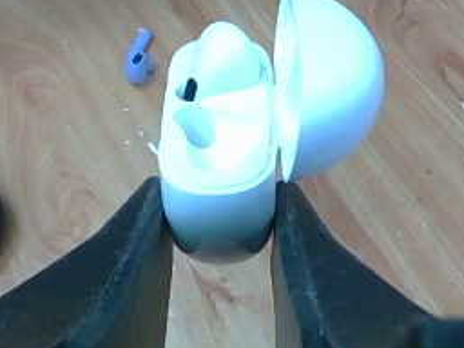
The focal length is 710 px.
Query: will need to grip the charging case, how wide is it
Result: 4.8 centimetres
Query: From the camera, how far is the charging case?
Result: 11.9 centimetres
